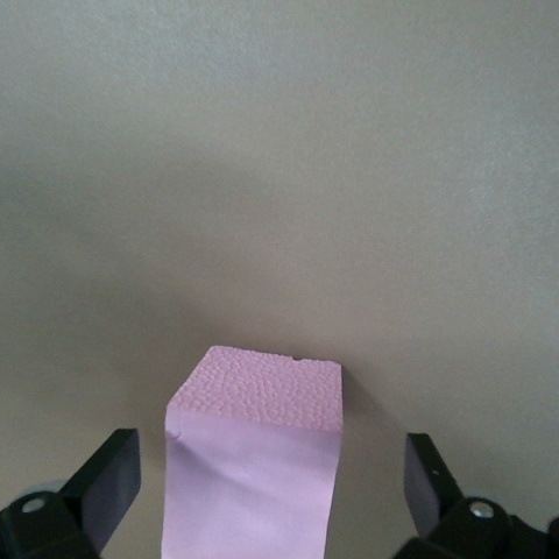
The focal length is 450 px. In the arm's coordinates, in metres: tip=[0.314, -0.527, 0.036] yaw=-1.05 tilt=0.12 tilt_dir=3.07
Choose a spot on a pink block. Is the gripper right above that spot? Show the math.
Pink block: at (255, 418)
Going straight down, the gripper lands at: (273, 455)
Error right in the image ≈ -0.002 m
Error up in the image ≈ 0.022 m
Image right, in the arm's axes = (cos(yaw), sin(yaw)) = (cos(-1.05), sin(-1.05)) = (0.498, -0.867)
Image up, in the arm's axes = (-sin(yaw), cos(yaw)) = (0.867, 0.498)
Move = error right × image right + error up × image up = -0.002 × (0.498, -0.867) + 0.022 × (0.867, 0.498) = (0.018, 0.013) m
Target = tip + move = (0.314, -0.527) + (0.018, 0.013) = (0.332, -0.514) m
Distance to move = √(0.018² + 0.013²) = 0.022 m
Lined up (within 0.02 m)? 0.022 ≥ 0.02, so no
